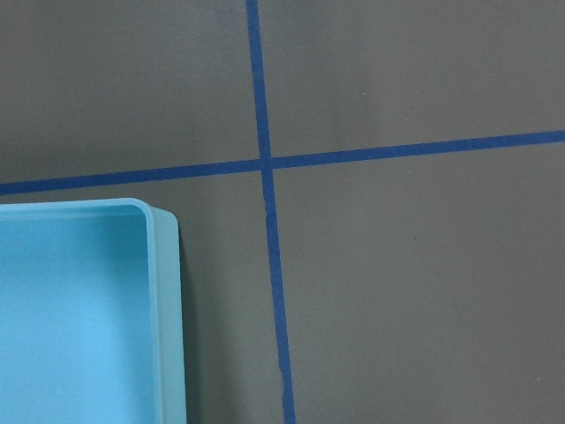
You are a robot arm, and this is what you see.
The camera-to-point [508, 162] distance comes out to thirty-seven centimetres.
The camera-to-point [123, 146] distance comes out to thirty-six centimetres.
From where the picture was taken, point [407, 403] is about thirty-seven centimetres away.
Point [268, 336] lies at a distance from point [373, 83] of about twenty-five centimetres.
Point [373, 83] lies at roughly thirty-six centimetres from the camera.
